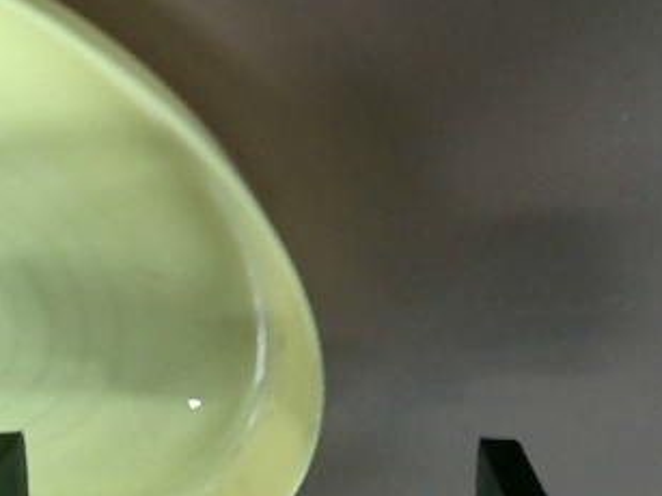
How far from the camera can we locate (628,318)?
0.560 feet

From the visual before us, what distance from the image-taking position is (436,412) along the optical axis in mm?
191

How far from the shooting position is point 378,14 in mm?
130

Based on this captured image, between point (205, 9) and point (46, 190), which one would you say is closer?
point (205, 9)

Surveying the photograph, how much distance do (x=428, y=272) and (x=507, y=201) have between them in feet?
0.072

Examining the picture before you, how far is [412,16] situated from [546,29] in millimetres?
22

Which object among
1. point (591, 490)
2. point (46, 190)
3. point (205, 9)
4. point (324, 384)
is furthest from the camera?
point (591, 490)

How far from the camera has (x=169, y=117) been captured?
0.400 ft

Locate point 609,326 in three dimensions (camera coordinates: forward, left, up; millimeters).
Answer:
(173, -56, -16)

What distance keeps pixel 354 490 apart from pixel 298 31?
0.122 metres

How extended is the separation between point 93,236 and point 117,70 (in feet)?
0.144

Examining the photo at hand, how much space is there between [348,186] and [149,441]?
0.274 ft

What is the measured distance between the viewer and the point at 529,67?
0.444ft

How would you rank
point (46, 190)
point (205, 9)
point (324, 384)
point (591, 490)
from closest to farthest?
1. point (205, 9)
2. point (46, 190)
3. point (324, 384)
4. point (591, 490)

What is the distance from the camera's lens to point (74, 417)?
19.1 centimetres

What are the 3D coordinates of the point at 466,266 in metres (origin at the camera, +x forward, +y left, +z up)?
(0.163, -0.026, -0.003)

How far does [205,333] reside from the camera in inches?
6.81

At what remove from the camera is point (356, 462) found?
0.665 feet

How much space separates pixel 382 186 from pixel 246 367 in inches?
2.06

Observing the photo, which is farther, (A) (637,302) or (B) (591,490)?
(B) (591,490)

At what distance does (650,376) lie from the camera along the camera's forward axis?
0.596 ft

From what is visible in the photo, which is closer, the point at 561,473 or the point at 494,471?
the point at 494,471

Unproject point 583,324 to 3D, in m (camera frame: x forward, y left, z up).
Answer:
(0.172, -0.051, -0.015)
